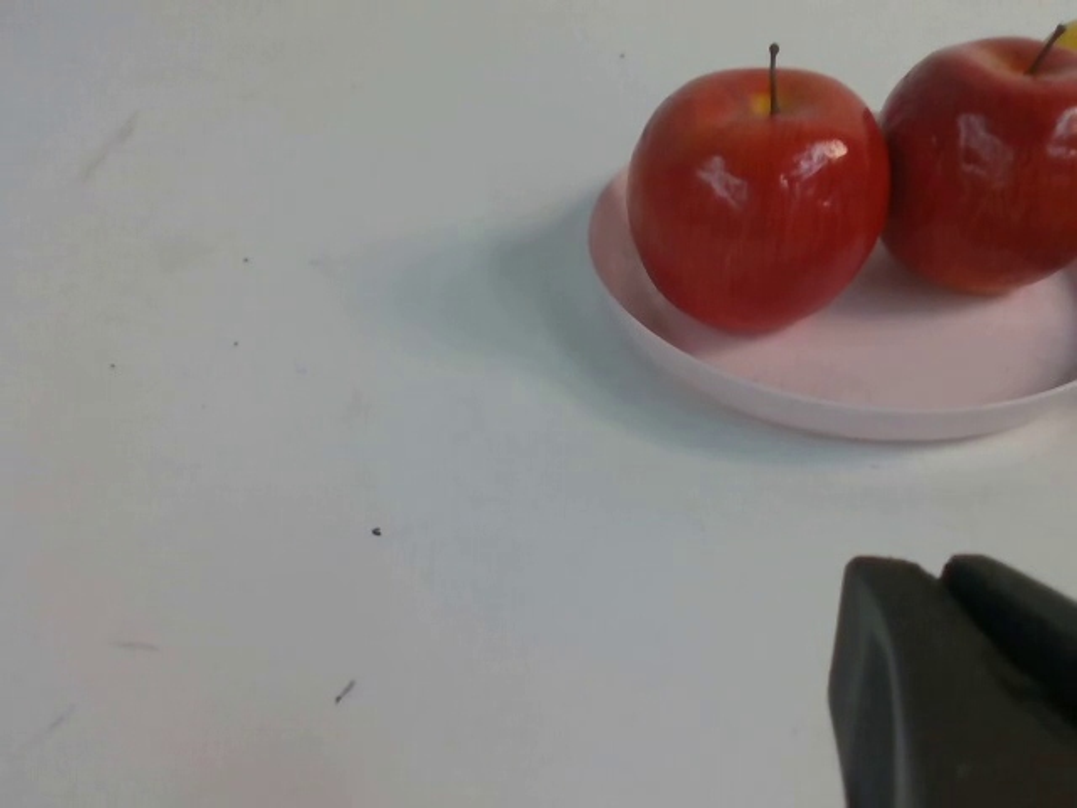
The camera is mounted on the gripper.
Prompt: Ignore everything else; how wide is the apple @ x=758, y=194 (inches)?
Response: Approx. 3.2 inches.

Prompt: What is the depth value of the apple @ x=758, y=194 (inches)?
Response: Approx. 11.4 inches.

